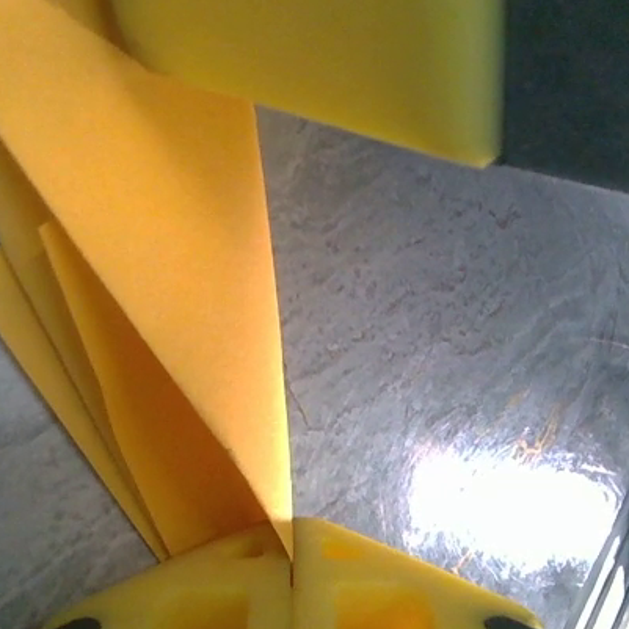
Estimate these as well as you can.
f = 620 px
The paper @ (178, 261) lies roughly 48 mm from the fingertips.
